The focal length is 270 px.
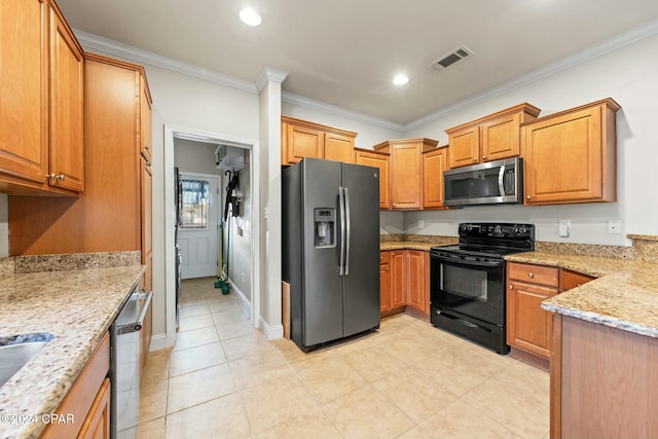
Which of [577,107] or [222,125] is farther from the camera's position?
[222,125]

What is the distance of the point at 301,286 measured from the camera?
2572 millimetres

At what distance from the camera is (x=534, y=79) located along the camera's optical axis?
282cm

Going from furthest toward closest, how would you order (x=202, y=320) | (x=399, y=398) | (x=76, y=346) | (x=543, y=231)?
1. (x=202, y=320)
2. (x=543, y=231)
3. (x=399, y=398)
4. (x=76, y=346)

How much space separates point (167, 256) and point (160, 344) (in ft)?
2.73

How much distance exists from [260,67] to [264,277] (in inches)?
83.8

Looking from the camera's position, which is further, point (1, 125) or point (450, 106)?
point (450, 106)

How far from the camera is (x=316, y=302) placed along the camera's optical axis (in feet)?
8.38

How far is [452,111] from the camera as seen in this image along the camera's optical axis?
3.65 metres

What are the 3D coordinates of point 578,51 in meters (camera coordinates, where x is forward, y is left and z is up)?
(2.46, -2.24, 1.51)

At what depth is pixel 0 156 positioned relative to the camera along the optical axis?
1028 mm

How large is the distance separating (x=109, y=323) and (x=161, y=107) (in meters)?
2.29

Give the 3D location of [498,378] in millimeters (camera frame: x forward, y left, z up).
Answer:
(2102, -1298, -1223)

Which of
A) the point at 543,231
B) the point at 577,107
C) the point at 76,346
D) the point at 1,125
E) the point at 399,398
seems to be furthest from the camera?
the point at 543,231

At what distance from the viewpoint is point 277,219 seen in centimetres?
280

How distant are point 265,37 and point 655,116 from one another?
10.4ft

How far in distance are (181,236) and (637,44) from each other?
255 inches

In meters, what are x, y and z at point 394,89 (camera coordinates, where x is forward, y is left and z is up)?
(3.18, -0.76, 1.51)

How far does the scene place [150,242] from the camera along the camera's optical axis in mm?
2410

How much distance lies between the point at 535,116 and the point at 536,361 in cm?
228

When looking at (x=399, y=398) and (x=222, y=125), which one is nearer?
(x=399, y=398)

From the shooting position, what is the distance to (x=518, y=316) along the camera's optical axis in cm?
235

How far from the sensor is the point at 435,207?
353cm
